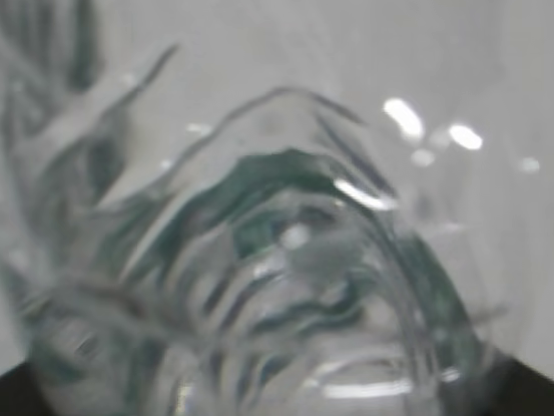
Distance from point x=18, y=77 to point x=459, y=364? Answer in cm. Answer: 32.3 cm.
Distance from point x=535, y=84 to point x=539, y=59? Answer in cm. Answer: 2.1 cm.
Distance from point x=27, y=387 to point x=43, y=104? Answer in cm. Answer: 28.0 cm.
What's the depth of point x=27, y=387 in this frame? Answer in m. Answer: 0.072 m.
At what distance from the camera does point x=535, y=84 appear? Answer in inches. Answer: 15.9 in.
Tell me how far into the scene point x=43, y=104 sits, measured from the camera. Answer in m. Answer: 0.311 m.
